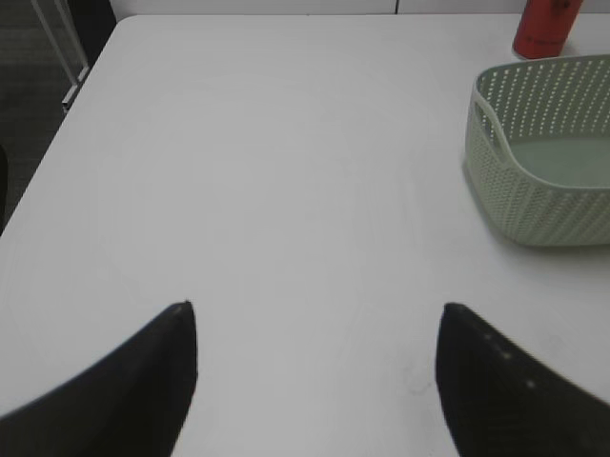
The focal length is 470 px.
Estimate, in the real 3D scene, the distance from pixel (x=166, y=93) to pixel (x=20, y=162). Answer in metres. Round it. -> ~1.25 metres
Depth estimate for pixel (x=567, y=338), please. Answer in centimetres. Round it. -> ~36 centimetres
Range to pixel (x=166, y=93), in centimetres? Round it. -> ~55 centimetres
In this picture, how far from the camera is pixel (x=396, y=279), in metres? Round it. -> ~0.39 metres
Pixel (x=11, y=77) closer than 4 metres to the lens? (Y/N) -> Y
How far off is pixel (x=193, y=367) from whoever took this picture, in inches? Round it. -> ~5 inches
